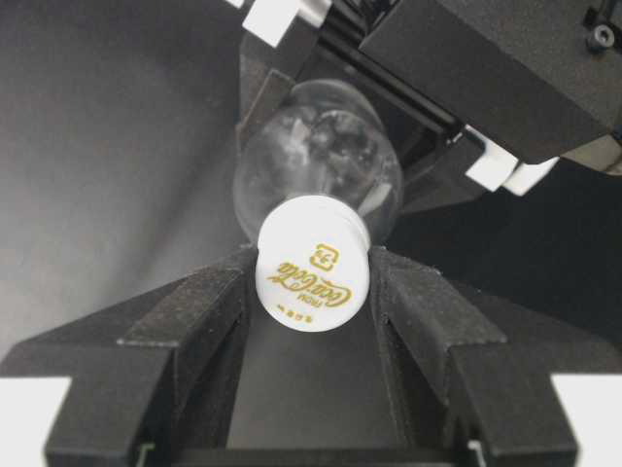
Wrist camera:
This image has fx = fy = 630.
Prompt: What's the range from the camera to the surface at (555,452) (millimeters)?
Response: 77 millimetres or so.

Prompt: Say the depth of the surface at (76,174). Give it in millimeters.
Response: The depth is 355 millimetres.

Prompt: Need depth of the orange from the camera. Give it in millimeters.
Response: There isn't an orange in this view.

